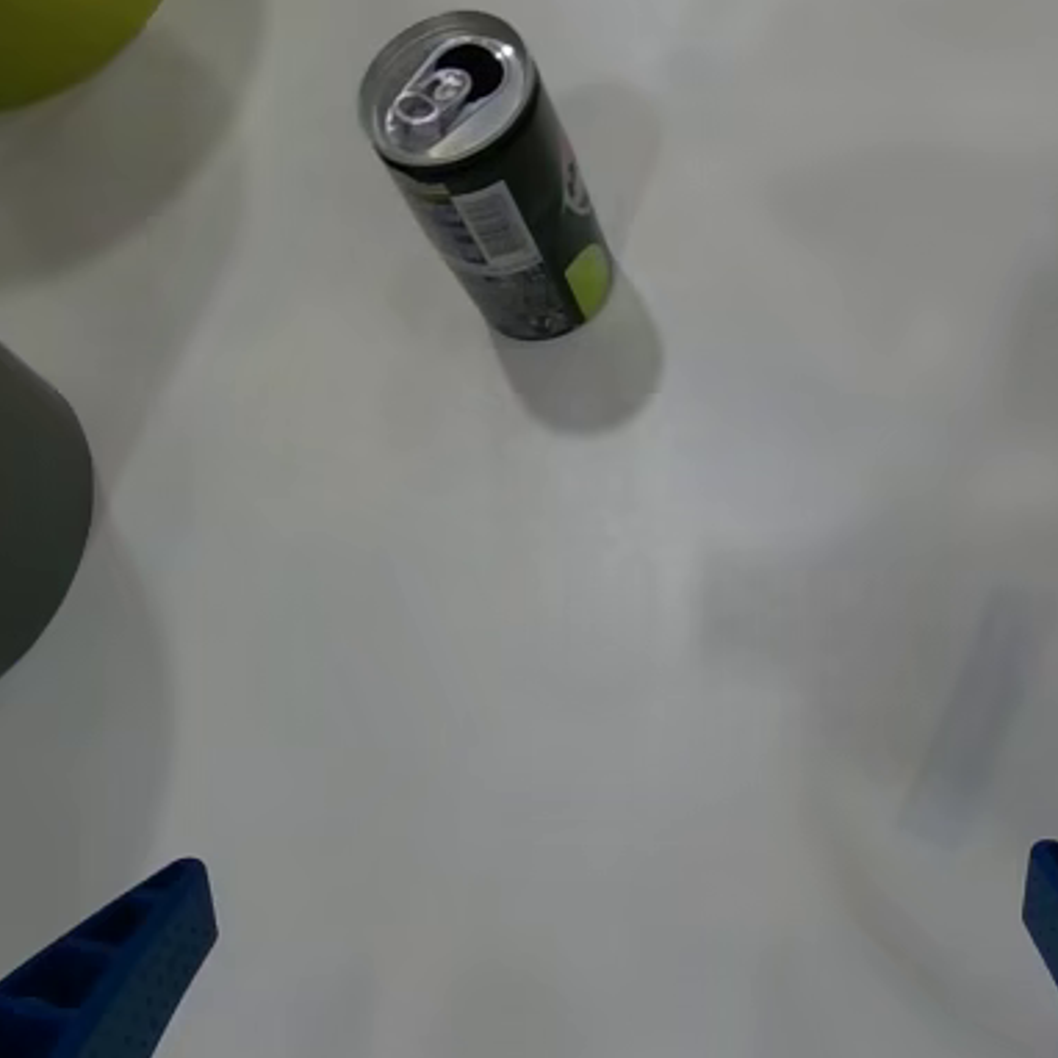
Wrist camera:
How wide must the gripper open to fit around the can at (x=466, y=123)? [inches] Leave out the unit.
2
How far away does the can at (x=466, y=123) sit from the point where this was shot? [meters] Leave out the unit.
0.30
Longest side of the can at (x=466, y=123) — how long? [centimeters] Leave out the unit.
11
